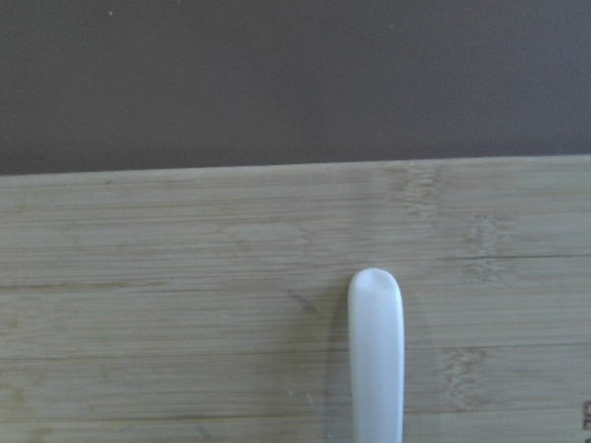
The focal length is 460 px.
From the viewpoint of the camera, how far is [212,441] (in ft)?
0.513

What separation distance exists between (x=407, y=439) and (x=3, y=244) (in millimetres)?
153

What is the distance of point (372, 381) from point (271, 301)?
0.136 feet

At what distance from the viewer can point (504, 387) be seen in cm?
15.4

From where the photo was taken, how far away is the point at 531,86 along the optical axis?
164 millimetres

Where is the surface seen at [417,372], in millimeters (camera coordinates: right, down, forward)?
(41, 52, 155)

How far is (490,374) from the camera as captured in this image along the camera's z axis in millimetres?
154

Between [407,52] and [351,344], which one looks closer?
[351,344]

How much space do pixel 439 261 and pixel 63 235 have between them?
0.127 m

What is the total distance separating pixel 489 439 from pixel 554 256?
67 mm

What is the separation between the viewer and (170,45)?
16.7 cm

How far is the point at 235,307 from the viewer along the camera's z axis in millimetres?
155

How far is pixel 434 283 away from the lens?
153 millimetres

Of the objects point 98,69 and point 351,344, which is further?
point 98,69

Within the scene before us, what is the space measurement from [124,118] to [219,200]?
0.050 m

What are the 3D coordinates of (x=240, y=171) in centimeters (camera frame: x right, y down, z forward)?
(-1.8, -1.7, 15.3)

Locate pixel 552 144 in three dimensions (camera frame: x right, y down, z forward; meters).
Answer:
(0.093, -0.028, 0.165)

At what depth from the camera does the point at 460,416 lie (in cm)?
15.5

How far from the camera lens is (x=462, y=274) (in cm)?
15.3

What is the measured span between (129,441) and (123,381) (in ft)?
0.069
